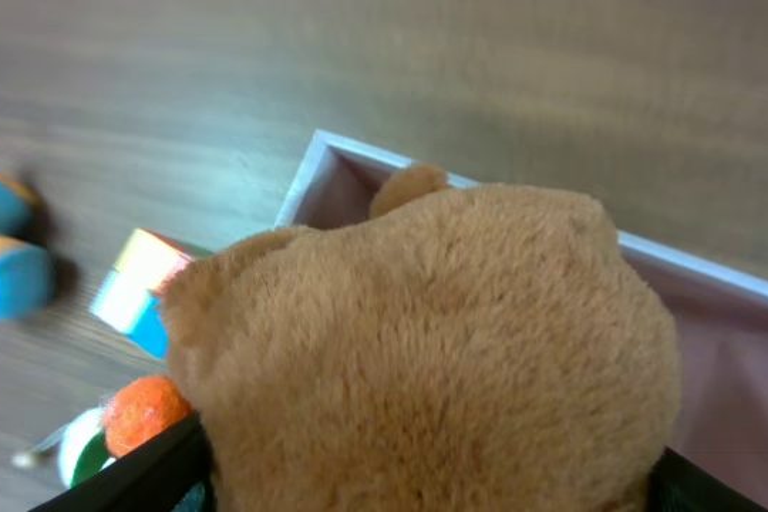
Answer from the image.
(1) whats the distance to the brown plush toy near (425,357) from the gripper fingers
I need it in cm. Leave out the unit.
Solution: 3.5
